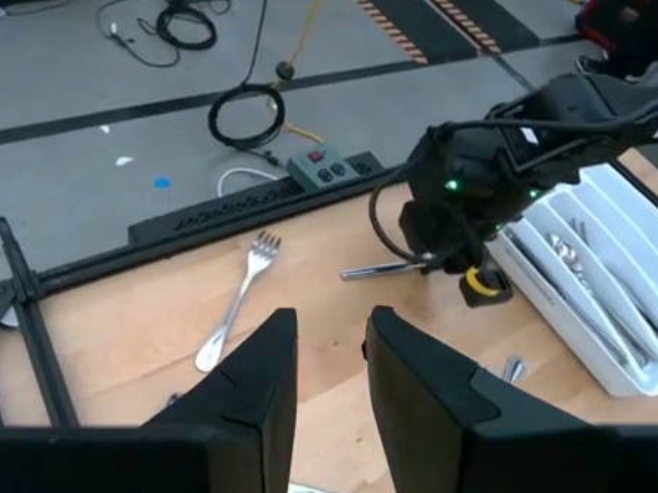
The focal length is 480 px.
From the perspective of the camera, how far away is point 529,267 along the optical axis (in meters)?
0.619

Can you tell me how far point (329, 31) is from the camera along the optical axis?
256.5cm

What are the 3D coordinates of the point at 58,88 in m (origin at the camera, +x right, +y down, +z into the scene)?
(-1.086, -0.634, 1.801)

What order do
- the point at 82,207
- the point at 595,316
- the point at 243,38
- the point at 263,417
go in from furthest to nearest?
the point at 243,38
the point at 82,207
the point at 595,316
the point at 263,417

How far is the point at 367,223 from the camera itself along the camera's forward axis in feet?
2.101

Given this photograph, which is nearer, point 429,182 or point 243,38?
point 429,182

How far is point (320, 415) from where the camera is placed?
1.553ft

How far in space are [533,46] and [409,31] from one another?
2.925 ft

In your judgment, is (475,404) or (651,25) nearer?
(475,404)

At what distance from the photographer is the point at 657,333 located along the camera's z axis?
668mm

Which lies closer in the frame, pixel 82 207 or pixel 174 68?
pixel 82 207

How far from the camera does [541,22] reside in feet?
10.964

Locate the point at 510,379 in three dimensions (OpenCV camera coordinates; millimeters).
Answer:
(206, 153, 564)

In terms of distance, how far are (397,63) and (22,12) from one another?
5.963ft

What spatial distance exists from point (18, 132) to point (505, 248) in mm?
1730

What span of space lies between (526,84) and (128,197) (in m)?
2.299

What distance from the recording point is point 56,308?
1.478 feet

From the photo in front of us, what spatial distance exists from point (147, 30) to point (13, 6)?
0.592 m

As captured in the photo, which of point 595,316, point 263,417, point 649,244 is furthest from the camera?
point 649,244

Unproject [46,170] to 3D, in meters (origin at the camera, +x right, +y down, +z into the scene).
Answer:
(-0.987, -0.264, 1.565)

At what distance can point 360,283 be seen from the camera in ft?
1.906

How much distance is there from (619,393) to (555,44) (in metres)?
3.221

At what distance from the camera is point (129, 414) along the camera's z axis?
1.373 feet
